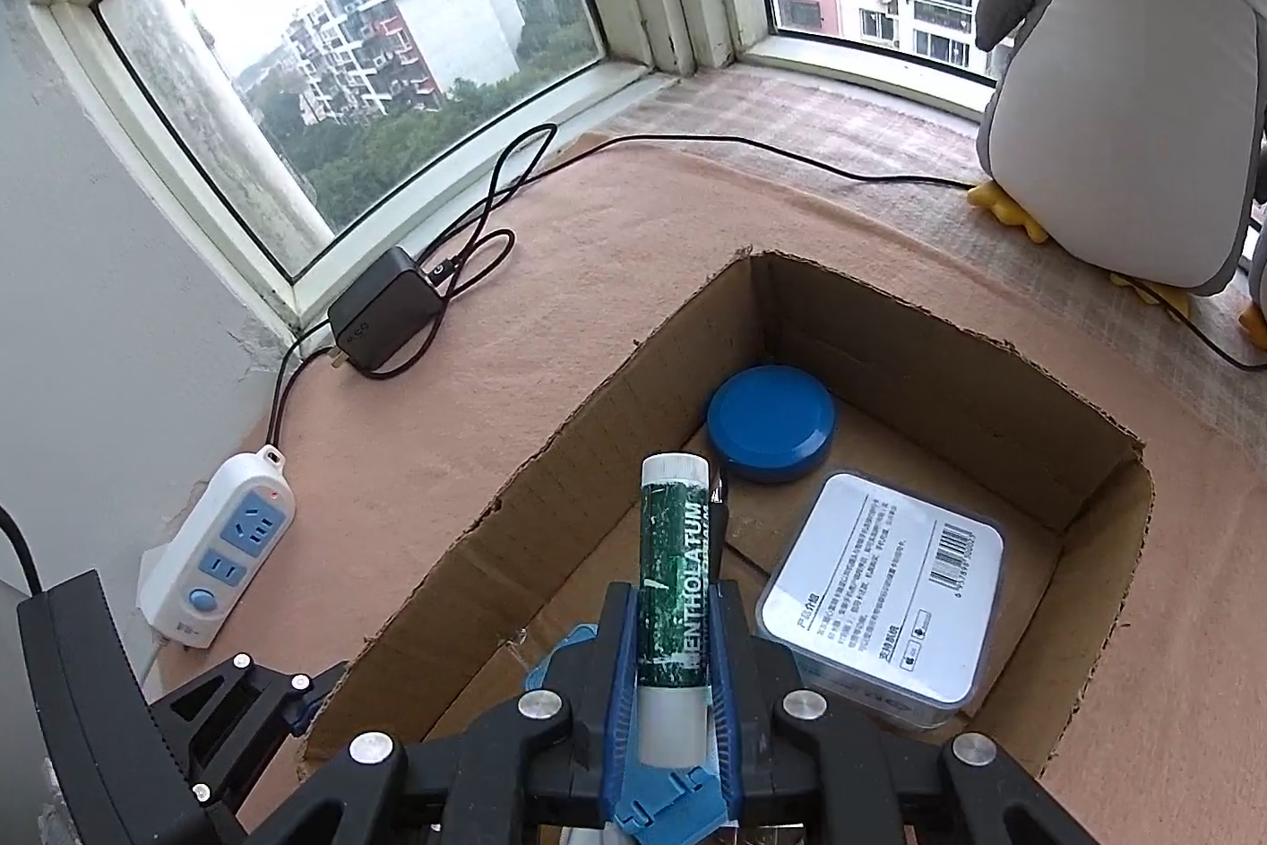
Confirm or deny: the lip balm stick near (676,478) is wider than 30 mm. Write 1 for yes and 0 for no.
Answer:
0
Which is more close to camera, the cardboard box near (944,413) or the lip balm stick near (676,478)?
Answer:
The lip balm stick.
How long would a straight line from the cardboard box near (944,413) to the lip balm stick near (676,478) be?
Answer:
122 mm.
